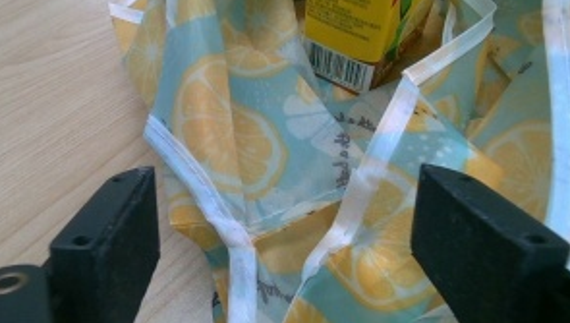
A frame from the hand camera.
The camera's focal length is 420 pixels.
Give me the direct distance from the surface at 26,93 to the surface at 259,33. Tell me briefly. The distance is about 13.6 cm.
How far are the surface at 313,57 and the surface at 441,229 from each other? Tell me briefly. Roughly 14.4 cm in a straight line.
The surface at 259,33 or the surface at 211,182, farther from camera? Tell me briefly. The surface at 259,33, it's more distant.
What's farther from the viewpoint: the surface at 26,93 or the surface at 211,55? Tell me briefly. My answer is the surface at 26,93.
